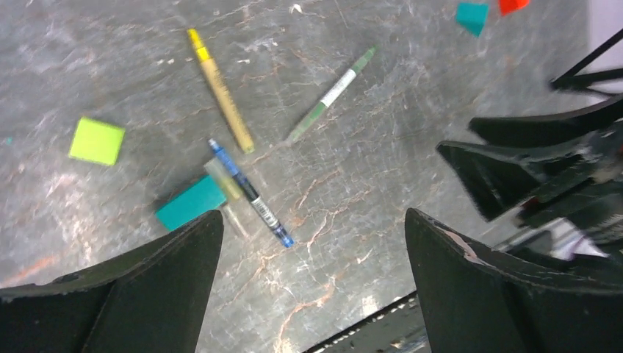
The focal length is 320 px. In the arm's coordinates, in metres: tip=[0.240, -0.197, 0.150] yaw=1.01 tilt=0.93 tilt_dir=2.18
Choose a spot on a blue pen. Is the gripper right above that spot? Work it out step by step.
Blue pen: at (262, 209)
Going straight down, the gripper lands at: (239, 191)
Error right in the image ≈ 0.020 m
Error up in the image ≈ -0.017 m
Image right, in the arm's axes = (cos(yaw), sin(yaw)) = (cos(1.01), sin(1.01)) = (0.532, 0.847)
Image up, in the arm's axes = (-sin(yaw), cos(yaw)) = (-0.847, 0.532)
Move = error right × image right + error up × image up = 0.020 × (0.532, 0.847) + (-0.017) × (-0.847, 0.532) = (0.025, 0.008) m
New position = tip + move = (0.240, -0.197) + (0.025, 0.008) = (0.265, -0.189) m
Length of the move = √(0.025² + 0.008²) = 0.026 m
Lined up (within 0.02 m)? 0.026 ≥ 0.02, so no
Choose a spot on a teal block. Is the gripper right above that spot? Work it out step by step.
Teal block: at (202, 198)
Going straight down, the gripper lands at: (239, 191)
Error right in the image ≈ -0.031 m
Error up in the image ≈ -0.003 m
Image right, in the arm's axes = (cos(yaw), sin(yaw)) = (cos(1.01), sin(1.01)) = (0.532, 0.847)
Image up, in the arm's axes = (-sin(yaw), cos(yaw)) = (-0.847, 0.532)
Move = error right × image right + error up × image up = -0.031 × (0.532, 0.847) + (-0.003) × (-0.847, 0.532) = (-0.014, -0.028) m
New position = tip + move = (0.240, -0.197) + (-0.014, -0.028) = (0.226, -0.225) m
Length of the move = √((-0.014)² + (-0.028)²) = 0.031 m
Lined up (within 0.02 m)? 0.031 ≥ 0.02, so no
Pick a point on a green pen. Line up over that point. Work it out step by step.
Green pen: at (323, 104)
Going straight down, the gripper lands at: (239, 191)
Error right in the image ≈ 0.085 m
Error up in the image ≈ 0.081 m
Image right, in the arm's axes = (cos(yaw), sin(yaw)) = (cos(1.01), sin(1.01)) = (0.532, 0.847)
Image up, in the arm's axes = (-sin(yaw), cos(yaw)) = (-0.847, 0.532)
Move = error right × image right + error up × image up = 0.085 × (0.532, 0.847) + 0.081 × (-0.847, 0.532) = (-0.023, 0.115) m
New position = tip + move = (0.240, -0.197) + (-0.023, 0.115) = (0.217, -0.082) m
Length of the move = √((-0.023)² + 0.115²) = 0.117 m
Lined up before moving (within 0.02 m)? 0.117 ≥ 0.02, so no
